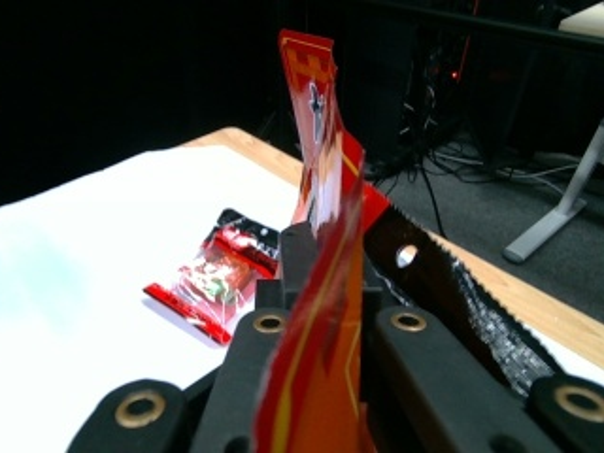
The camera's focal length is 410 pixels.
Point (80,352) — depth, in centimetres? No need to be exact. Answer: 37
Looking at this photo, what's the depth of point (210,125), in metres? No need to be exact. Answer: 1.56
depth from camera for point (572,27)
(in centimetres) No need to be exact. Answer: 97
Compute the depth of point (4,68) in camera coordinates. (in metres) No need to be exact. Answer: 1.00
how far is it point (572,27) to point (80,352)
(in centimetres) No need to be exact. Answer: 117
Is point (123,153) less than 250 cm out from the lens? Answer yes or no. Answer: yes
